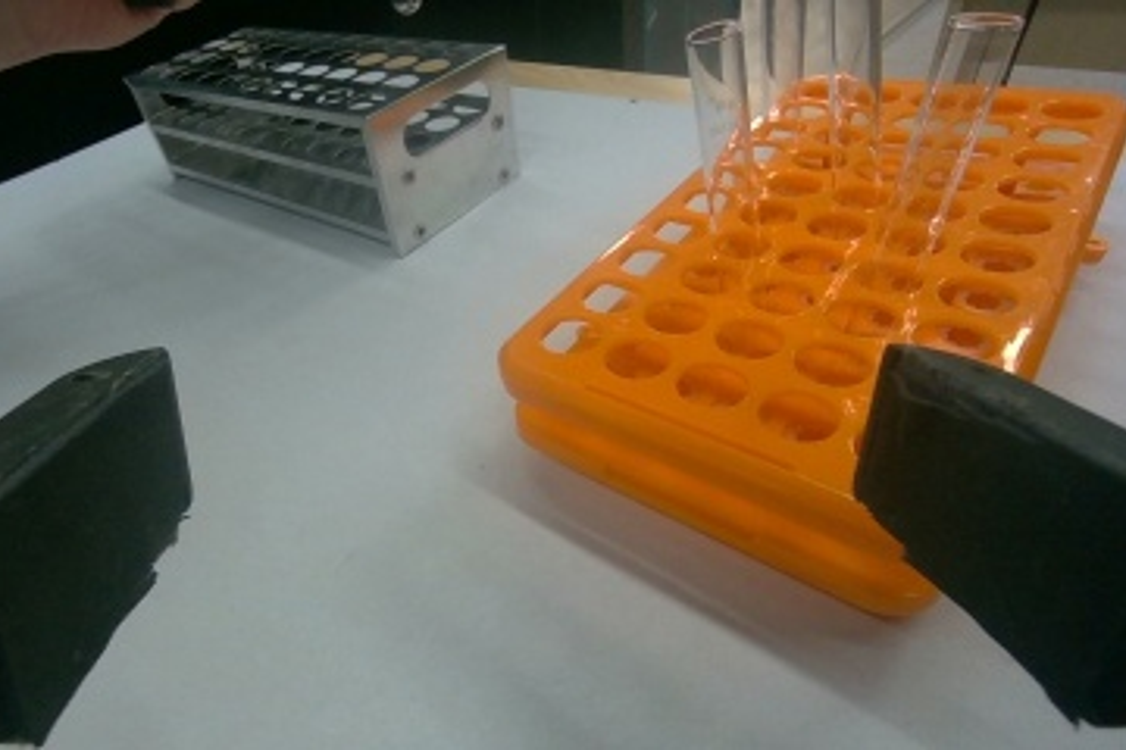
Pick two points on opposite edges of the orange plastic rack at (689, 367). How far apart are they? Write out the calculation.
Physical size: about 12.7 cm
Edge pixels: (666, 197), (1032, 374)
Size in the image = sqrt((1032 - 666)^2 + (374 - 197)^2) = 407 px
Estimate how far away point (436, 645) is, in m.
0.188
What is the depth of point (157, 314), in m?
0.349
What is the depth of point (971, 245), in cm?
20.6
